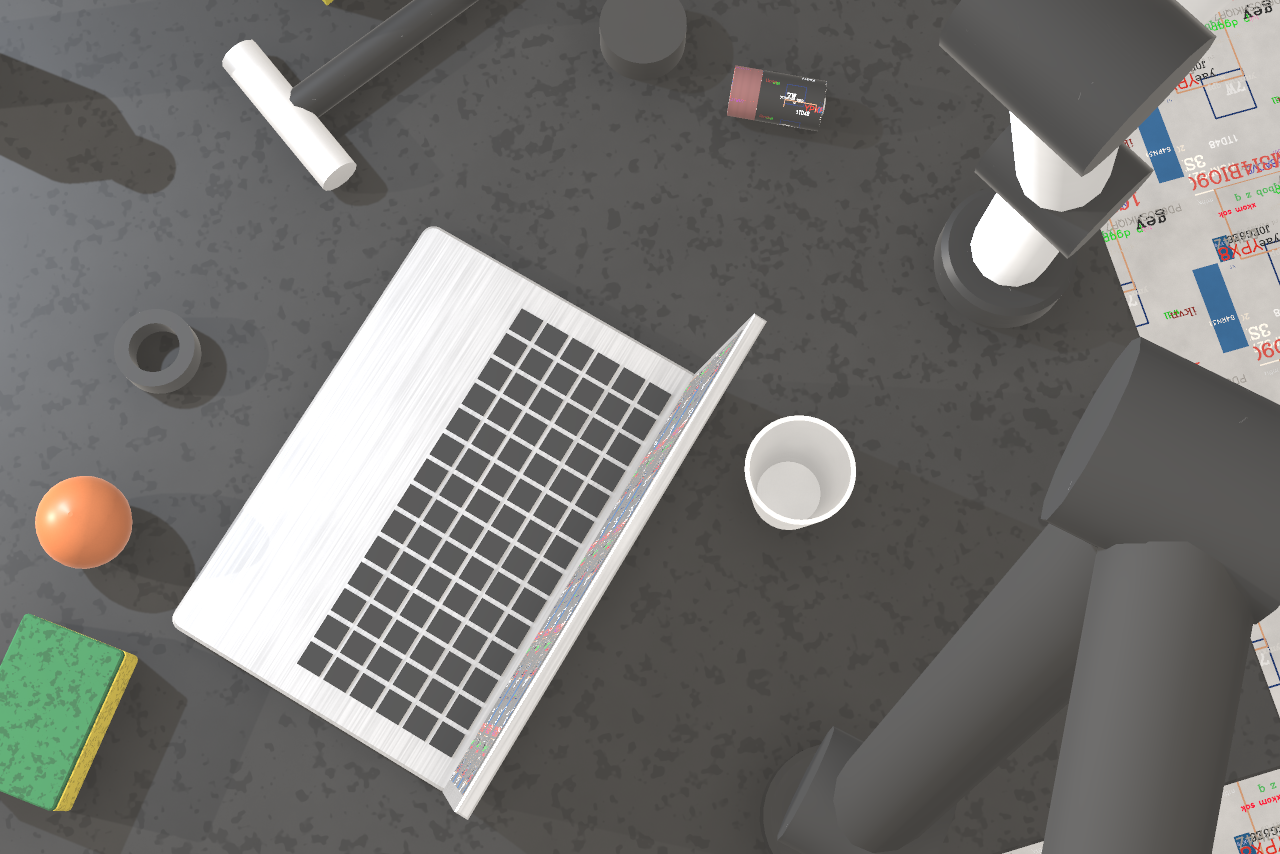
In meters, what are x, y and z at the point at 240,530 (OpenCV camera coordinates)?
(-0.248, 0.064, 1.103)

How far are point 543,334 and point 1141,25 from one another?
22.74 inches

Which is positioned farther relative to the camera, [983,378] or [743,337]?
[983,378]

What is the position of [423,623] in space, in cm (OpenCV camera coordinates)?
(-13.3, 12.1, 109.1)

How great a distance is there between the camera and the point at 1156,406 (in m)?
0.534

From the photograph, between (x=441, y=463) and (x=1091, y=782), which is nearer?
(x=1091, y=782)

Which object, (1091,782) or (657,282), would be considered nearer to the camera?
(1091,782)

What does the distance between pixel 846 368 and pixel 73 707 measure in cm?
51.9

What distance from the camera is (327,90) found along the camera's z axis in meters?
1.157

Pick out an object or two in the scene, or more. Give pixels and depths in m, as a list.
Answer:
- cup [799,472]: 1.124 m
- cap [642,36]: 1.164 m

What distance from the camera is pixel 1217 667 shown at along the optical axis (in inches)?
21.18

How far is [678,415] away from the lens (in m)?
1.037

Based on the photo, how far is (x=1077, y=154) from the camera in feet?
2.073

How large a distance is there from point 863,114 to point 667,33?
14.1 centimetres

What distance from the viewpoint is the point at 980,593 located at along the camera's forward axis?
111.3 cm

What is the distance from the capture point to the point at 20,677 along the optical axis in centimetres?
105.7

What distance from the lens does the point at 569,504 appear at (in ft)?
3.641

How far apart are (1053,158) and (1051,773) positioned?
461mm
